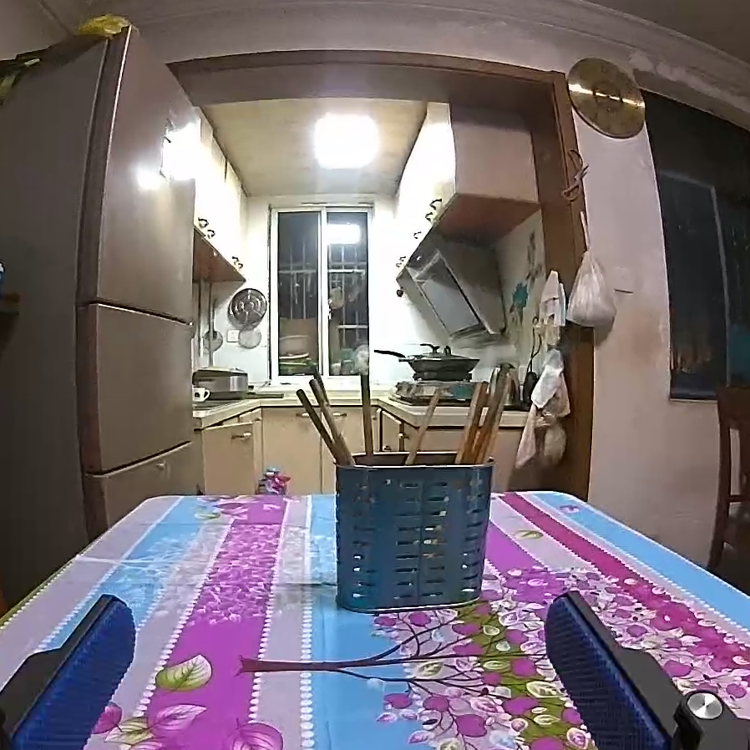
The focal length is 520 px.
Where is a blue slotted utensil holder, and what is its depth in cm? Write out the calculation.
Location: (411, 534)
Edge pixels: (336, 532), (486, 532)
Size in pixels = 486 − 336 = 150 px
Real size ≈ 14.3 cm
Depth = focal length × real size ÷ size in pixels = 520 × 14.3 ÷ 150 = 49.6 cm
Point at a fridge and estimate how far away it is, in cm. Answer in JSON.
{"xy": [89, 280], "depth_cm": 92.0}
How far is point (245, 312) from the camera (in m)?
3.69
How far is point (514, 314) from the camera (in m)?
2.30
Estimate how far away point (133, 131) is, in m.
0.96
